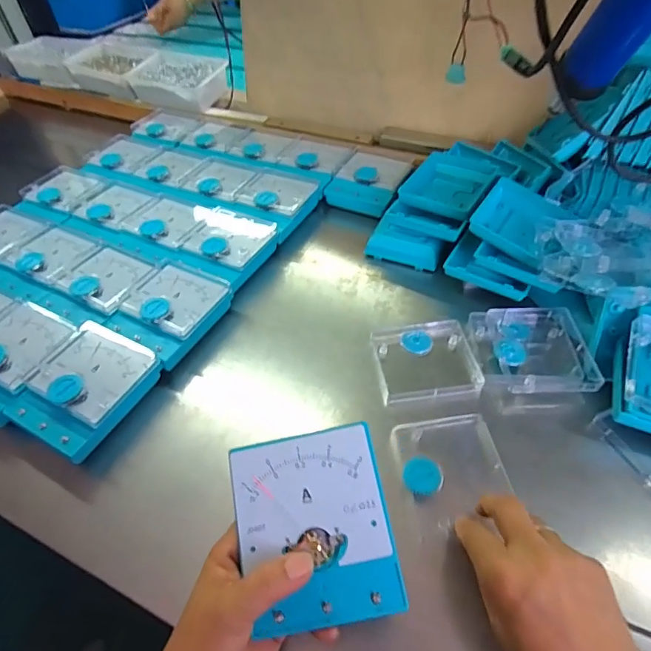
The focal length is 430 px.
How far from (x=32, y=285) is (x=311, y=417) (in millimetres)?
374

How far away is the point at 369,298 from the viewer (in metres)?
0.516

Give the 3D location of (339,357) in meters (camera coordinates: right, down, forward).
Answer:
(0.016, 0.035, 0.461)

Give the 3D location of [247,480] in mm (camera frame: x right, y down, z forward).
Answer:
(-51, 102, 283)

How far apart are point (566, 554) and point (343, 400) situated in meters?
0.224

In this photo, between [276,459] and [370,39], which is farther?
[370,39]

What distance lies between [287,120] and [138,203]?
313 millimetres

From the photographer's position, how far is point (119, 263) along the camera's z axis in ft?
1.727

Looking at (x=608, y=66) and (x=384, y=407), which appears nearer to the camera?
(x=608, y=66)

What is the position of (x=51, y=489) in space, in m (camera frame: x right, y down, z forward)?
(-0.254, 0.152, 0.398)

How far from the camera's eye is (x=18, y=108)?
101.7 cm

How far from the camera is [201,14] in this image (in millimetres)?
1047

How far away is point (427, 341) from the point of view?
466 mm

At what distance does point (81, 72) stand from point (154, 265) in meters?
0.613

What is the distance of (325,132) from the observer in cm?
74.2

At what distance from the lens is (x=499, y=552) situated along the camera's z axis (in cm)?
26.8

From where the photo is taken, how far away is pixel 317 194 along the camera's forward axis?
627mm

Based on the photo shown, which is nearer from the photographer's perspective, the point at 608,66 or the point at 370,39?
the point at 608,66

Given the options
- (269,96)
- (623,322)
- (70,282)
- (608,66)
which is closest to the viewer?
(608,66)

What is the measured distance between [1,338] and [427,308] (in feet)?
1.536

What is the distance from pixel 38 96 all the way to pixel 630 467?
1180mm

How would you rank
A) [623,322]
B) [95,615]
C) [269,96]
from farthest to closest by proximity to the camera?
[95,615] > [269,96] > [623,322]

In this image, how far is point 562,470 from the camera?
38.3 centimetres
